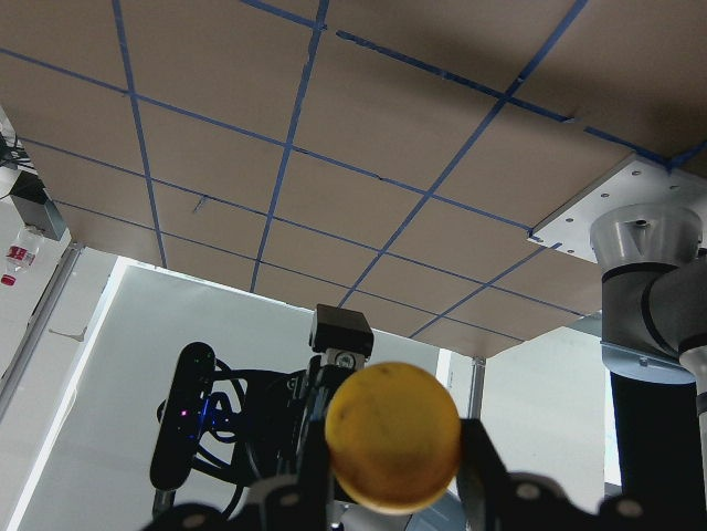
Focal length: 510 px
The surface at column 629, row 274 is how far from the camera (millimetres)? The surface at column 629, row 274 sits about 725mm away.
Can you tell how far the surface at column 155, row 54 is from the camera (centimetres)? Close to 68.3cm.
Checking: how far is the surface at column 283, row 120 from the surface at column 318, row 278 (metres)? My estimate is 0.558m.
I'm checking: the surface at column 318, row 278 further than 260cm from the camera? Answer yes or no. No
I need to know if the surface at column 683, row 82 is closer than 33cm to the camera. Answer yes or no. No
